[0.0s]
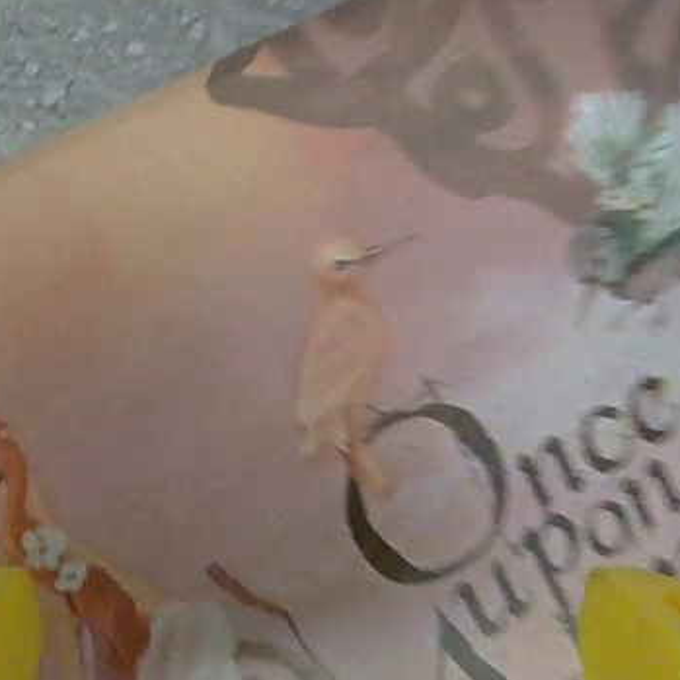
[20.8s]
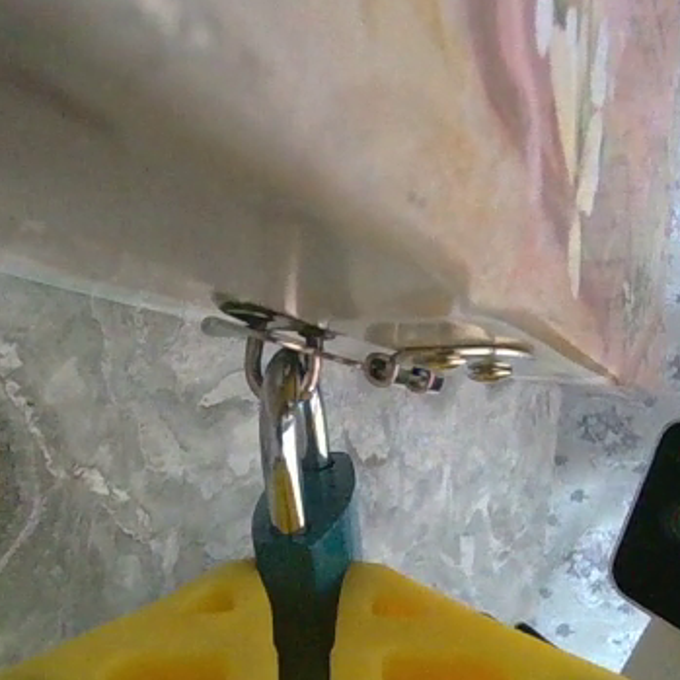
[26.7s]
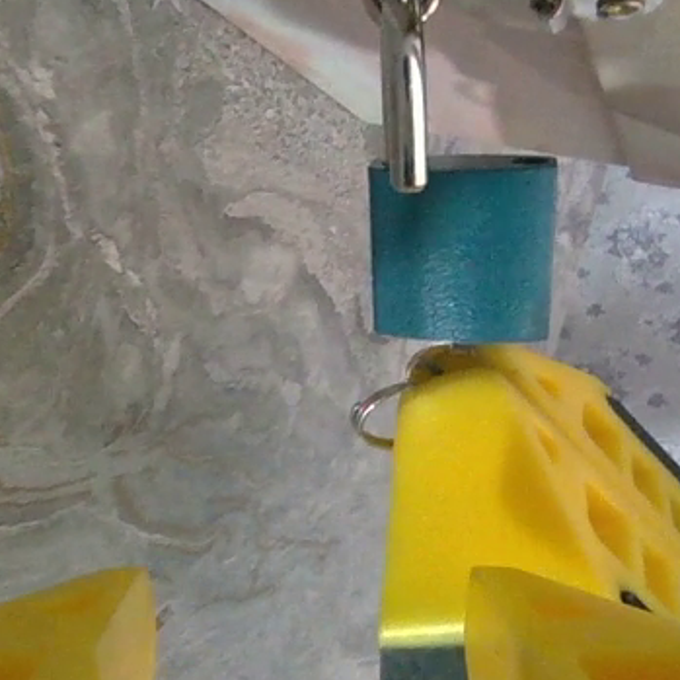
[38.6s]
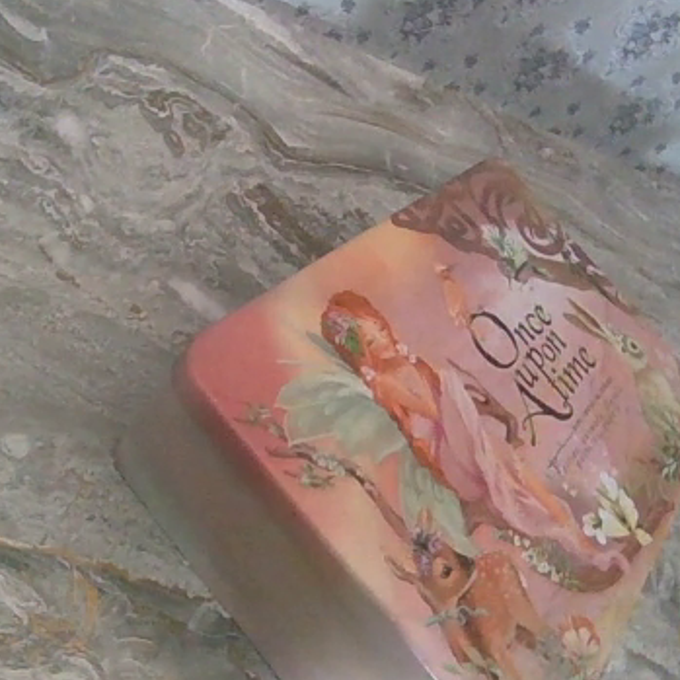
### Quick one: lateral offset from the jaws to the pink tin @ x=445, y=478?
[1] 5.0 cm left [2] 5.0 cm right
2

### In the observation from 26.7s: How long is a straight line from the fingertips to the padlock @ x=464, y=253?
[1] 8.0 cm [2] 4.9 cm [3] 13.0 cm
2

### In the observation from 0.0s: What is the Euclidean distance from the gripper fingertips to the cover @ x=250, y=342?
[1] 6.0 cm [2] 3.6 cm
2

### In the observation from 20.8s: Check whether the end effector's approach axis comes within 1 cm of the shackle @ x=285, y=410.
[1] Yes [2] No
2

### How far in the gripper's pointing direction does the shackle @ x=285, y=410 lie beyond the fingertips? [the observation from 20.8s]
0.8 cm

